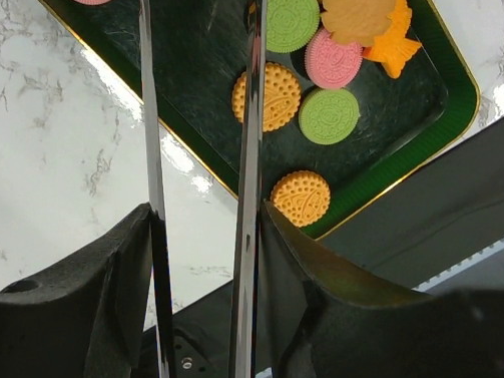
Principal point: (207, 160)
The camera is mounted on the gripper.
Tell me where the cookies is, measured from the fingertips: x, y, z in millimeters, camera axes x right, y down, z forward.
55, -108, 97

